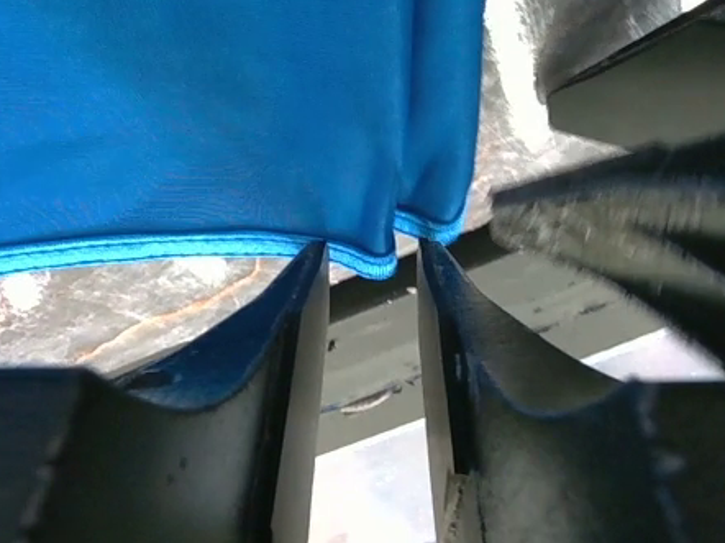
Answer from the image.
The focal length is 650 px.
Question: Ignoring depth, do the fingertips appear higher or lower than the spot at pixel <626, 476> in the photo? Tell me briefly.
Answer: In the photo, the fingertips appear higher than the spot at pixel <626, 476>.

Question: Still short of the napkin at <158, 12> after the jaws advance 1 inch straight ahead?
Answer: no

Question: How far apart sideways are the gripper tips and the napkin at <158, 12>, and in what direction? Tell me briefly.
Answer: Around 1.4 inches to the left.

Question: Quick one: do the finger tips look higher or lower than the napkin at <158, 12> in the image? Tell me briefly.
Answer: In the image, the finger tips appear lower than the napkin at <158, 12>.

